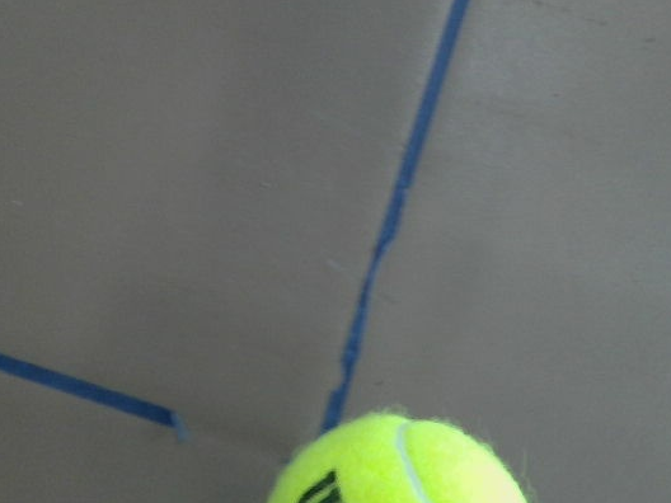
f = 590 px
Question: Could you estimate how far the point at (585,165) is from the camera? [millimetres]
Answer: Around 371 millimetres.

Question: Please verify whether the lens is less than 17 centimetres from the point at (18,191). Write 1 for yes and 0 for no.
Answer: 0

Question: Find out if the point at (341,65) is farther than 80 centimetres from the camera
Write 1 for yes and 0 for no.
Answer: 0

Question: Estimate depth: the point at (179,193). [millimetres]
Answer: Around 368 millimetres.

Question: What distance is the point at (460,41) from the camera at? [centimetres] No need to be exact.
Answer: Around 38 centimetres.

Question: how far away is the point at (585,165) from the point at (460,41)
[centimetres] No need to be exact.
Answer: Around 11 centimetres.

